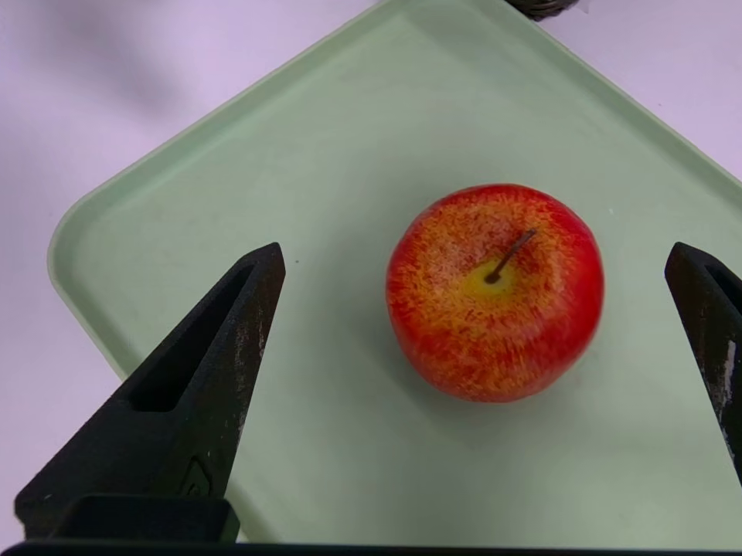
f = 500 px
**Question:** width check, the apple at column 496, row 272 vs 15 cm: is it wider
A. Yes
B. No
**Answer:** B. No

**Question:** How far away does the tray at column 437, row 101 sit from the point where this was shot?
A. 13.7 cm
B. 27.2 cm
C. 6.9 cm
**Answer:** B. 27.2 cm

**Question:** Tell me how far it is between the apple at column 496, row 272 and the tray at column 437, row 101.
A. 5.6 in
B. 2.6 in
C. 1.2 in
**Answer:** A. 5.6 in

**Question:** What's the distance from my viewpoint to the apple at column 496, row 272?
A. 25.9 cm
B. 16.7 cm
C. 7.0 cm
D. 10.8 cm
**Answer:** B. 16.7 cm

